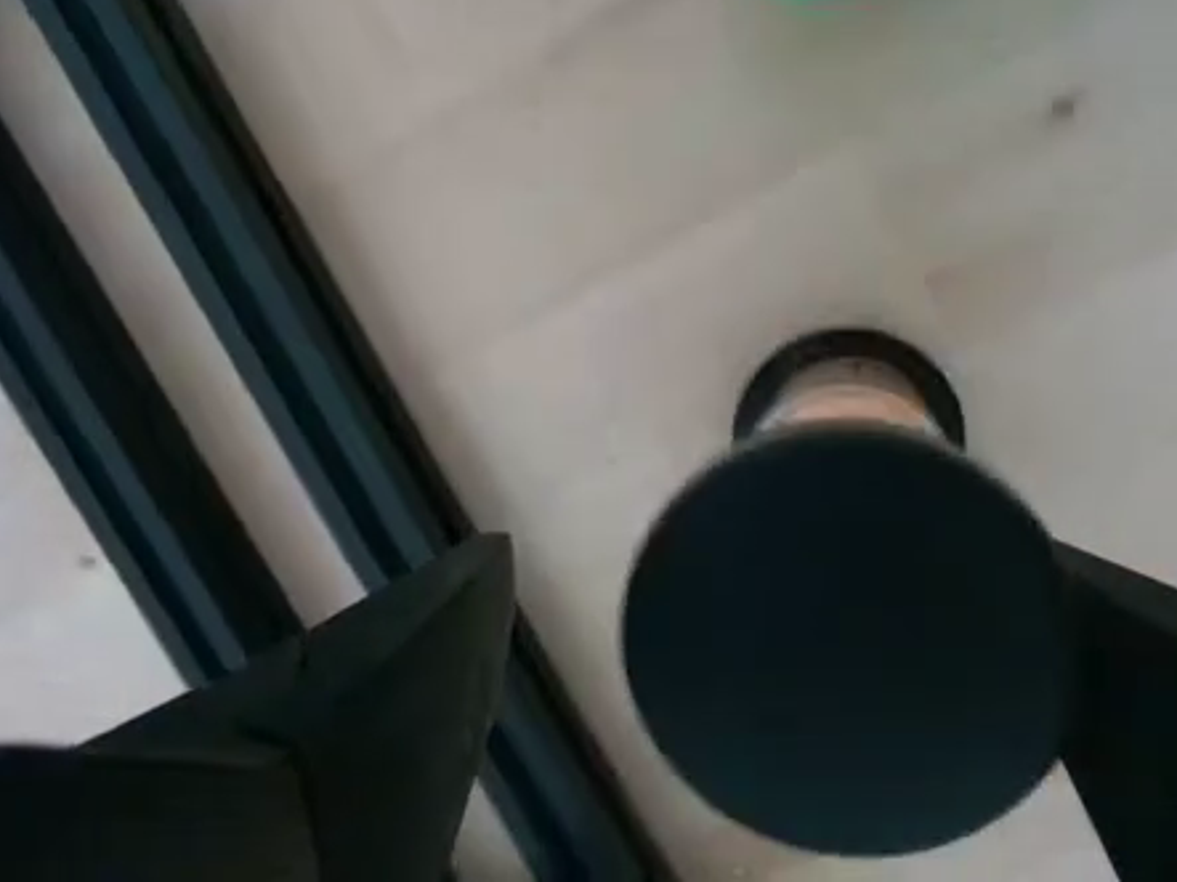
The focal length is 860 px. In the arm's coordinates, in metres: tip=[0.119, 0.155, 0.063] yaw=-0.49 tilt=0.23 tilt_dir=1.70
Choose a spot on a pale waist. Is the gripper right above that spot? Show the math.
Pale waist: pixel (846, 567)
Going straight down, the gripper lands at: (756, 563)
Offset right in the image: about 0.009 m
Offset up in the image: about 0.008 m
Image right, in the arm's axes = (cos(yaw), sin(yaw)) = (cos(-0.49), sin(-0.49)) = (0.882, -0.471)
Image up, in the arm's axes = (-sin(yaw), cos(yaw)) = (0.471, 0.882)
Move = offset right * image right + offset up * image up = 0.009 * (0.882, -0.471) + 0.008 * (0.471, 0.882) = (0.012, 0.003) m
New position = tip + move = (0.119, 0.155) + (0.012, 0.003) = (0.131, 0.158) m
Distance to move = sqrt(0.012^2 + 0.003^2) = 0.012 m
Lined up (within 0.02 m)? 0.012 < 0.02, so yes
